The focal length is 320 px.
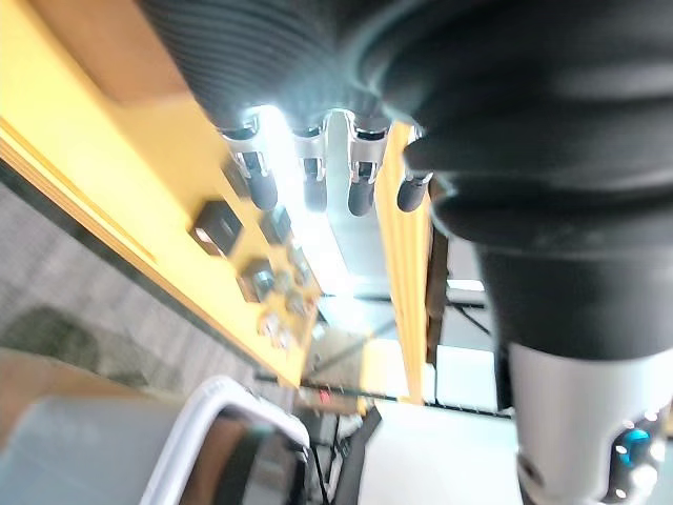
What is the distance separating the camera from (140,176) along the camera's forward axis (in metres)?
0.577

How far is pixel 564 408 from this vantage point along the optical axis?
0.233ft

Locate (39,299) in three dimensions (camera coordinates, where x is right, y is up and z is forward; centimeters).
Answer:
(-59.4, -7.1, 61.2)

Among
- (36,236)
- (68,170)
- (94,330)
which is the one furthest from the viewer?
(94,330)

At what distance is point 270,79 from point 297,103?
0.037 ft

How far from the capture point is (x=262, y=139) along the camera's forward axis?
0.136 m

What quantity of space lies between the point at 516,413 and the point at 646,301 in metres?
0.047

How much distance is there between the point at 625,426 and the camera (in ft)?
0.226

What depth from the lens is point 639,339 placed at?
0.185 feet

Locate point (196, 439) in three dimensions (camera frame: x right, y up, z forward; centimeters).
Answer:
(-16.4, -19.2, 34.7)

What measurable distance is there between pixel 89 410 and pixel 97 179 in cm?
34.5

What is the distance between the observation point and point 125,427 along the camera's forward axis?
38.4 centimetres

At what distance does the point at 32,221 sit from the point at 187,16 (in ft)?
2.512

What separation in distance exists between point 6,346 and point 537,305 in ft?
2.739

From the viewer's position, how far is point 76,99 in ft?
1.534

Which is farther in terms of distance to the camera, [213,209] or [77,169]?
[213,209]

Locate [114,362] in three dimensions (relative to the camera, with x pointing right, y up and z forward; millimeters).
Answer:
(-564, -242, 772)

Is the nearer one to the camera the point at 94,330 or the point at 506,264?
the point at 506,264

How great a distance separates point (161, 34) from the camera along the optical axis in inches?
2.86

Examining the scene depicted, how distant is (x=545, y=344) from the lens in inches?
2.51

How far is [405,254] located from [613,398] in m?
0.398

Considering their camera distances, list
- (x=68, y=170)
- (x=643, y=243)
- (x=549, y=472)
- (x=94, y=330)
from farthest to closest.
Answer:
(x=94, y=330) > (x=68, y=170) > (x=549, y=472) > (x=643, y=243)

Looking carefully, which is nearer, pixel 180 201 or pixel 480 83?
pixel 480 83
